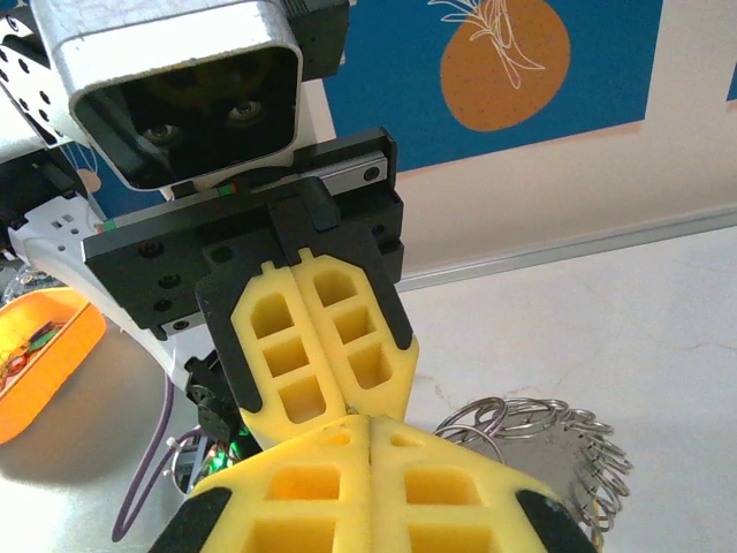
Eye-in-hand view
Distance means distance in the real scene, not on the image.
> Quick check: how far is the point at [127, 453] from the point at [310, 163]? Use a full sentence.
A straight line from the point at [127, 453] to the point at [310, 163] would be 49.3 centimetres long.
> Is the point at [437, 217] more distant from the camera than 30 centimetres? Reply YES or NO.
YES
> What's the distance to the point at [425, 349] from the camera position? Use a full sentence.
The distance from the camera to the point at [425, 349] is 53.7 centimetres.
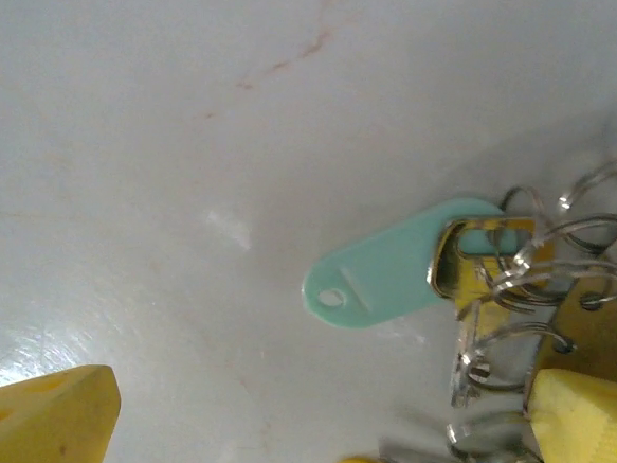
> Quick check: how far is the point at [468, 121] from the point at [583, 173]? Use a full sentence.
A straight line from the point at [468, 121] to the point at [583, 173] would be 2.4 centimetres long.
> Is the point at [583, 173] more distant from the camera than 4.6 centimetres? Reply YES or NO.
YES
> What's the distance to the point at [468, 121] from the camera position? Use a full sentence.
The distance from the camera to the point at [468, 121] is 8.3 centimetres.
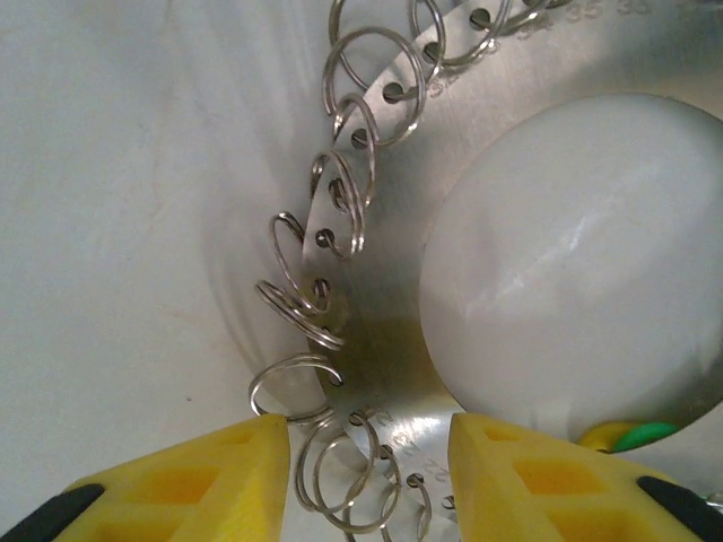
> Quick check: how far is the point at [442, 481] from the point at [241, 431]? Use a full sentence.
A straight line from the point at [442, 481] to the point at [241, 431] would be 6.5 centimetres long.
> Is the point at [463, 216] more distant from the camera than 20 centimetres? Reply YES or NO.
NO
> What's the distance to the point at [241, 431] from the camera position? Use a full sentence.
The distance from the camera to the point at [241, 431] is 8.3 centimetres.
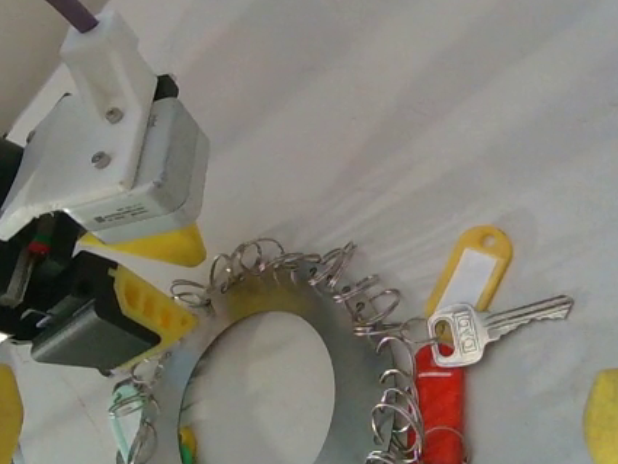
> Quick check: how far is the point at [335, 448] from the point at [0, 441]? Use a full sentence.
A straight line from the point at [335, 448] to the point at [0, 441] would be 16.2 centimetres long.
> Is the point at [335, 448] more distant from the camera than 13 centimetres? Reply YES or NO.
YES
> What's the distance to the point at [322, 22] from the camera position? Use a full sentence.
The distance from the camera to the point at [322, 22] is 35.9 centimetres.
